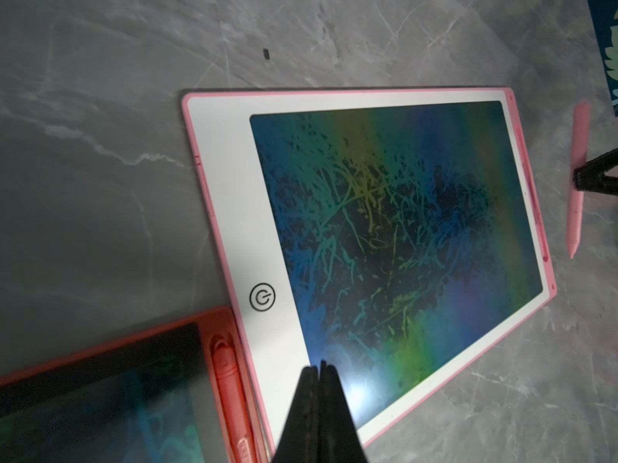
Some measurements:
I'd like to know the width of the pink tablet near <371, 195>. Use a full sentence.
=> The true width of the pink tablet near <371, 195> is 19.0 centimeters.
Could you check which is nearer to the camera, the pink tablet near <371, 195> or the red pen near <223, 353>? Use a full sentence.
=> Comparing how far the pink tablet near <371, 195> and the red pen near <223, 353> are from the camera, the nearer is the red pen.
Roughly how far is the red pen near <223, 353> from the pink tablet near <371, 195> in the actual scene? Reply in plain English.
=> Straight-line distance, the red pen near <223, 353> to the pink tablet near <371, 195>: 11.3 centimeters.
